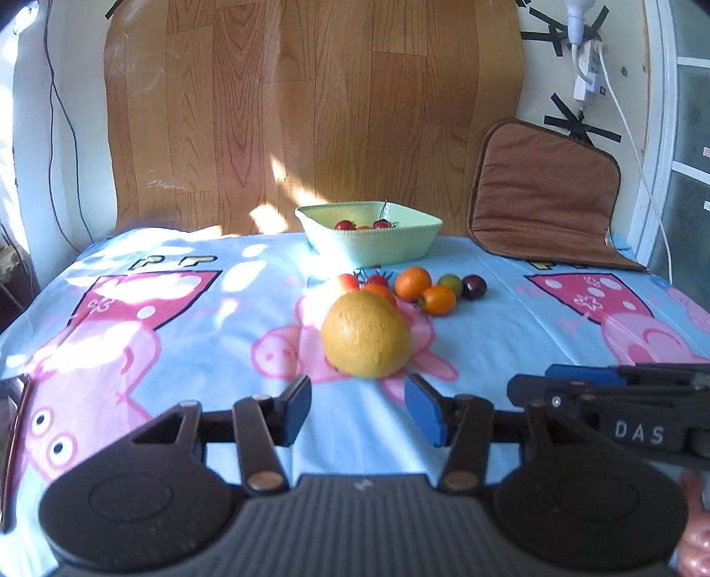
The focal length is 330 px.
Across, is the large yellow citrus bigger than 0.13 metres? No
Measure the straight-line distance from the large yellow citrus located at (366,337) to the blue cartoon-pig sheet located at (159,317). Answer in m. Roughly 0.225 metres in a straight line.
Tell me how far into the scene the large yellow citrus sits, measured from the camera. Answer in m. Estimated at 0.209 metres.
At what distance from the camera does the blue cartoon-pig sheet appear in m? Around 0.291 metres.
